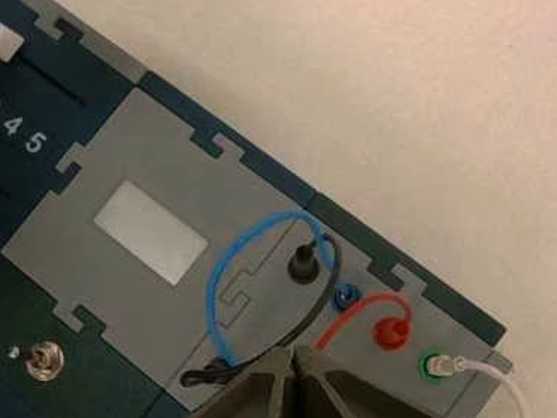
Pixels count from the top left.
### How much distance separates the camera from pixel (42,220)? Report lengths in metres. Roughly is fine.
~0.29 m.

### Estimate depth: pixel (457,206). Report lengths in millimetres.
~366 mm.

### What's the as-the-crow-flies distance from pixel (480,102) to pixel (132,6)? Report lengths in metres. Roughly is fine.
~0.22 m.

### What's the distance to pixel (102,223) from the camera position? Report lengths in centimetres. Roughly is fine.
~28 cm.

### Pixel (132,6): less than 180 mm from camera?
Nope.

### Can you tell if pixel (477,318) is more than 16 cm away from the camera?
Yep.

